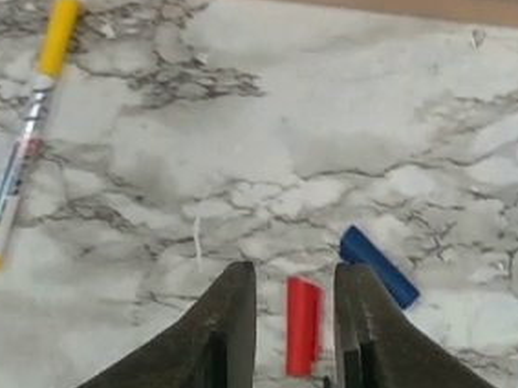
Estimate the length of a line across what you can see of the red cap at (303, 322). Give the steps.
Actual span ≈ 4.0 cm
Endpoints: (302, 376), (305, 281)
Span in pixels = sqrt((305 - 302)^2 + (376 - 281)^2) = 95 px
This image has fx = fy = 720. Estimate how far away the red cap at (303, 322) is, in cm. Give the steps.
Distance = focal length * actual span / span in pixels = 720 * 4.0 / 95 = 30.3 cm
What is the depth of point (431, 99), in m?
0.327
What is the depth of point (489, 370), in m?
0.301
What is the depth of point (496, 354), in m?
0.302
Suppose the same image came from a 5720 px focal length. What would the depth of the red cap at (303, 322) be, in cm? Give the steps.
Distance = focal length * actual span / span in pixels = 5720 * 4.0 / 95 = 240.8 cm
